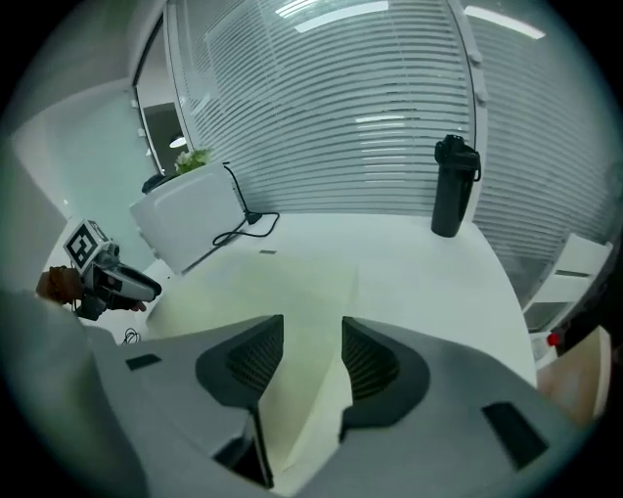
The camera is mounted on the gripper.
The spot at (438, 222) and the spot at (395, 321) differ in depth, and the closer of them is the spot at (395, 321).
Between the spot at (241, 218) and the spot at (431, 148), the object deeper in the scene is the spot at (241, 218).
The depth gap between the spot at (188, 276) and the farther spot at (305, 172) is 10 cm.
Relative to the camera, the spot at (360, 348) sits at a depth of 8 cm.
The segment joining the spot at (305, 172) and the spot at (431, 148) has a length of 38 cm.
